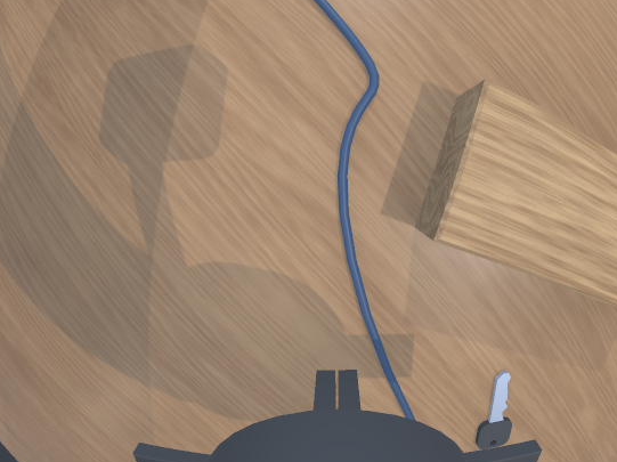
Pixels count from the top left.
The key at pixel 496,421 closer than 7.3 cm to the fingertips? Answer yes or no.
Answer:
no
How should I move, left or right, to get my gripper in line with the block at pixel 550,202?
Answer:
right
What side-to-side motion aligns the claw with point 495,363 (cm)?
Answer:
right 7.6 cm
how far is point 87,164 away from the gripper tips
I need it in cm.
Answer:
15.3 cm
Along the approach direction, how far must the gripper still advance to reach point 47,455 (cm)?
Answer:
2.0 cm
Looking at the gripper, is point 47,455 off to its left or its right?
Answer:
left
